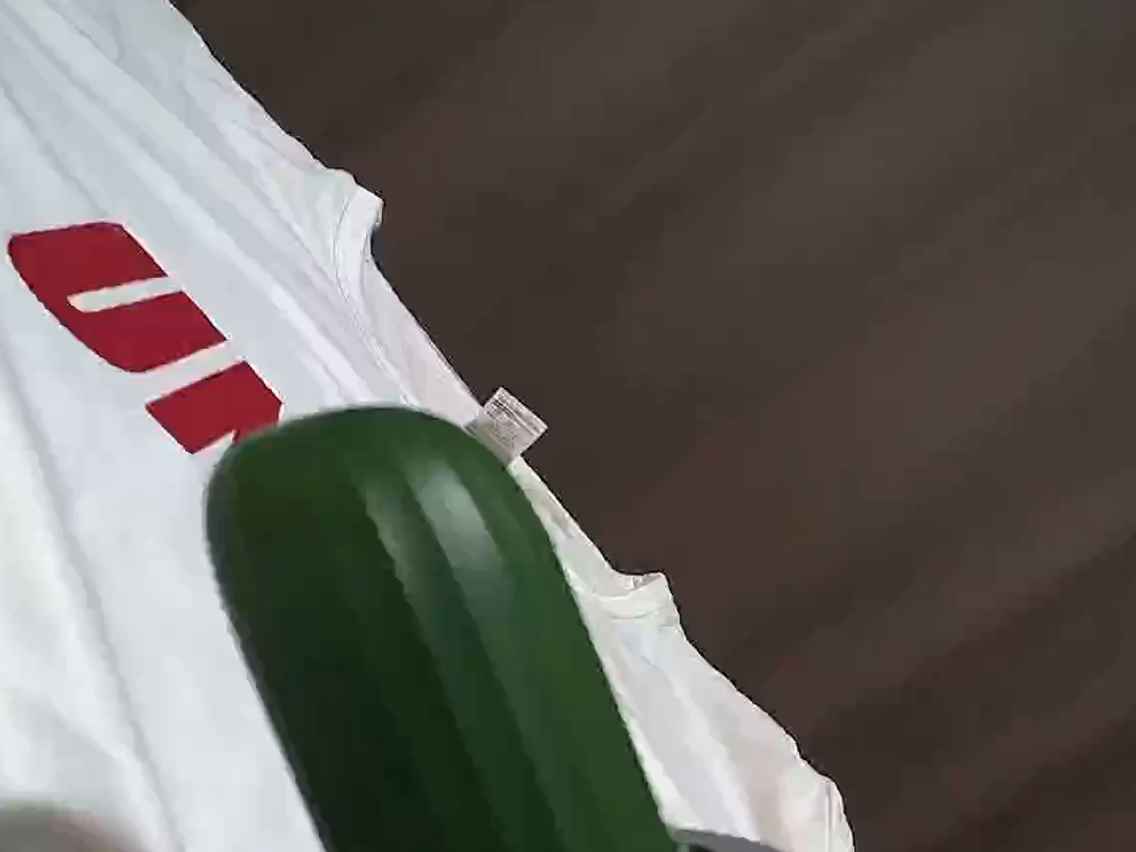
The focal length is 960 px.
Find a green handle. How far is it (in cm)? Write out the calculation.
Pixel: (413, 639)
Edge pixels: (317, 823), (614, 701)
Apparent size = sqrt((614 - 317)**2 + (823 - 701)**2) = 321 px
Real size ~ 3.0 cm
Distance from the camera = focal length * real size / apparent size = 960 * 3.0 / 321 = 9.0 cm
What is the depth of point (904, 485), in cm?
102.5
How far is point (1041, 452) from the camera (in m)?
0.995
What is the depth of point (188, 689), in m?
0.153
